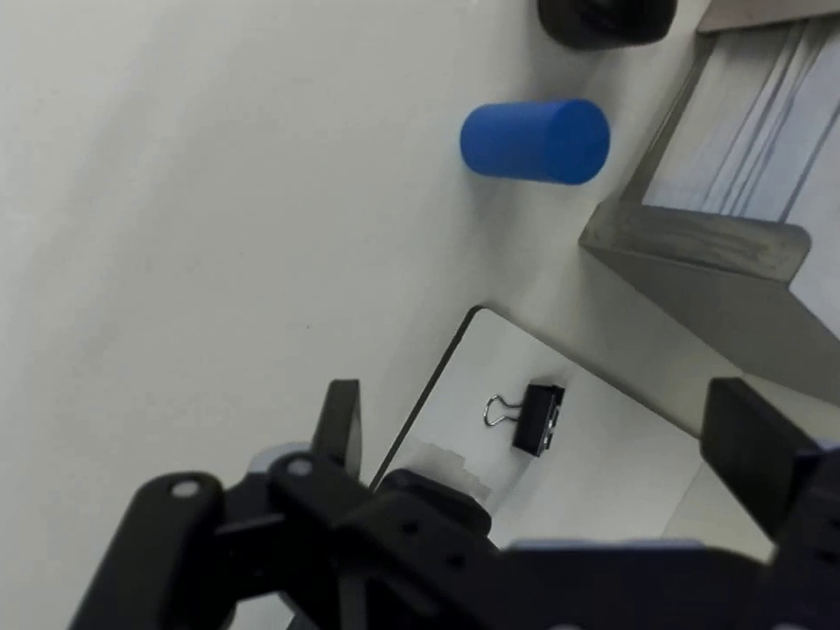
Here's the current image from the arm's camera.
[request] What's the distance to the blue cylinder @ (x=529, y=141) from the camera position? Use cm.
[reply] approx. 23.3 centimetres
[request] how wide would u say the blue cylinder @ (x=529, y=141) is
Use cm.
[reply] approx. 2.8 centimetres
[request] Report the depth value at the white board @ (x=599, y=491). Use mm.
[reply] approx. 373 millimetres
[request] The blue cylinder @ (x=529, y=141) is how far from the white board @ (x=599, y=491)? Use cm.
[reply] approx. 22.6 centimetres
